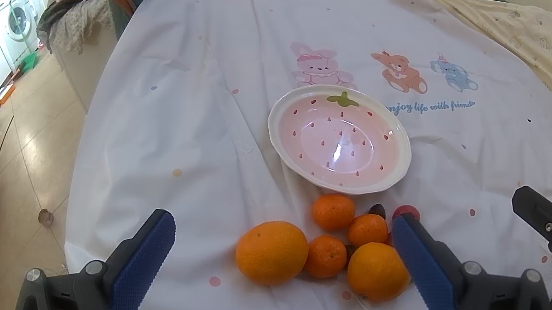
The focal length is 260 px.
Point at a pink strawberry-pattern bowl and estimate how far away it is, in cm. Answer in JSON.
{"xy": [339, 141], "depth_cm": 35.4}
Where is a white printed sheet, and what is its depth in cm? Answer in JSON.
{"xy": [207, 122], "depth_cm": 32.4}
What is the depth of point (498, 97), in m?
0.439
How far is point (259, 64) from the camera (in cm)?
43.3
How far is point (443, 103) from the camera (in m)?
0.416
